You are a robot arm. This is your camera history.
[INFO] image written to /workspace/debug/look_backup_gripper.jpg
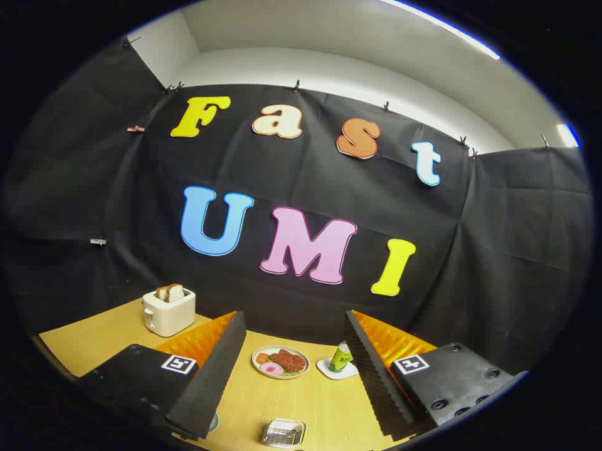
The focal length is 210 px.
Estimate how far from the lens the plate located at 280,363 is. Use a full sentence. Looking through the camera, the plate located at 280,363 is about 54.2 centimeters away.
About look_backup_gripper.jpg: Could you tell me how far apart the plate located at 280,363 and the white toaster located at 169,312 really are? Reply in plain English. Straight-line distance, the plate located at 280,363 to the white toaster located at 169,312: 43.7 centimeters.
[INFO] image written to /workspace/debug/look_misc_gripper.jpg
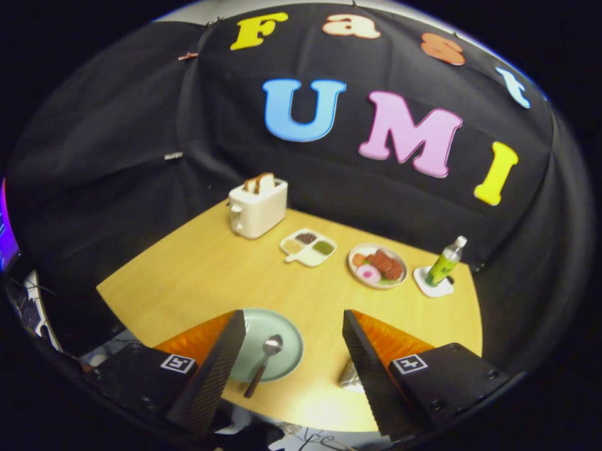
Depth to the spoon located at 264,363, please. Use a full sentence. The spoon located at 264,363 is at a depth of 31.9 centimeters.
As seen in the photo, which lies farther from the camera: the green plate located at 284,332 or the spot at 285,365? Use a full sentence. Between the green plate located at 284,332 and the spot at 285,365, the greater distance from the camera belongs to the green plate located at 284,332.
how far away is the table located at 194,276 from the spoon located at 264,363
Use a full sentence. The 3D distance between the spoon located at 264,363 and the table located at 194,276 comes to 34.7 centimeters.
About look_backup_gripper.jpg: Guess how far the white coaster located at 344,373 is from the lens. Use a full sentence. Seen from the camera, the white coaster located at 344,373 lies at a depth of 51.9 centimeters.
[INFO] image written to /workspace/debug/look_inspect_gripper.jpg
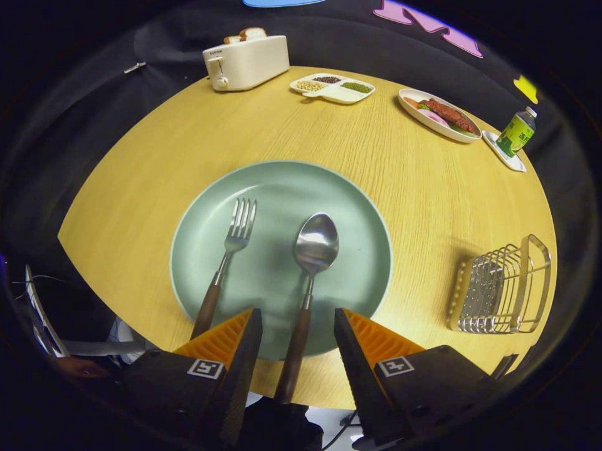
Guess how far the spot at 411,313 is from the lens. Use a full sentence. The spot at 411,313 sits 16.6 centimeters from the camera.
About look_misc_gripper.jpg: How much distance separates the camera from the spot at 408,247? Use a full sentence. From where the picture was taken, the spot at 408,247 is about 75.2 centimeters away.
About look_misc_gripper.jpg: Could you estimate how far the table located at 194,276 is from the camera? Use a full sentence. The camera depth at the table located at 194,276 is 52.2 centimeters.
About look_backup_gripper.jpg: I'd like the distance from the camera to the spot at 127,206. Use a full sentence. The spot at 127,206 lies at roughly 82.9 centimeters from the camera.
